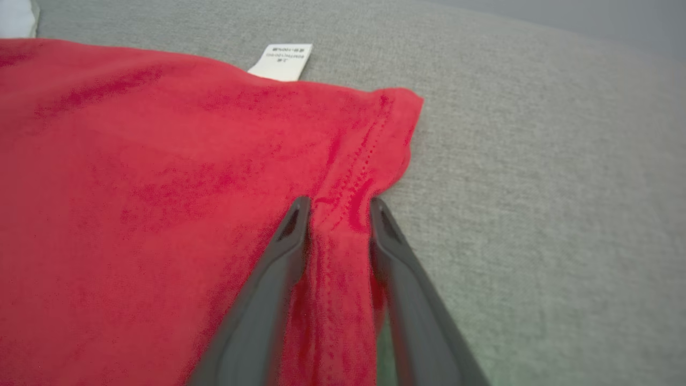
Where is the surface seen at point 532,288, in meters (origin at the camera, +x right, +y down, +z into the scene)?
(0.066, 0.034, 0.088)

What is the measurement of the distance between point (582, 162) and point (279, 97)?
0.467 ft

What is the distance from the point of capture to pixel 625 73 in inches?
6.39

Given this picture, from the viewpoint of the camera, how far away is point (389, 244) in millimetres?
83

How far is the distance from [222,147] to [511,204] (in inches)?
4.62

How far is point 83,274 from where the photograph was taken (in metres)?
0.079

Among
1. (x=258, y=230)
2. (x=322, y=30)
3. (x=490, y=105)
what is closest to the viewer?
(x=258, y=230)

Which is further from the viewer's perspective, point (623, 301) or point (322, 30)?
point (322, 30)

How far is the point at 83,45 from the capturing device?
0.116m

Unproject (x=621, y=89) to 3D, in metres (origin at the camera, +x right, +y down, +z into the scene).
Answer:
(0.171, -0.061, 0.150)

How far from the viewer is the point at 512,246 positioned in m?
0.094

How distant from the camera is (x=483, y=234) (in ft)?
0.314

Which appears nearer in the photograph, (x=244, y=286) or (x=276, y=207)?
(x=244, y=286)

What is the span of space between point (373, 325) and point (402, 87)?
109mm

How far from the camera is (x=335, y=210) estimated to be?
9.6 centimetres

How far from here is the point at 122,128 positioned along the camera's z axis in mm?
103

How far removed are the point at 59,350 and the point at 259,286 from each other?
0.062 m

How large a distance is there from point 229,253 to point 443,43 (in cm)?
16.7

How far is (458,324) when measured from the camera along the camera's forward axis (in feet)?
0.264

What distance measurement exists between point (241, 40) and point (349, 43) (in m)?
0.061

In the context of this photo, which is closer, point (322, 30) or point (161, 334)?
point (161, 334)

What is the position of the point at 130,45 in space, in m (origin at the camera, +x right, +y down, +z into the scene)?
(-0.117, -0.080, 0.139)

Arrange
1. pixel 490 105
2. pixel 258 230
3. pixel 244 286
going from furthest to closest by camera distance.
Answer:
pixel 490 105, pixel 258 230, pixel 244 286
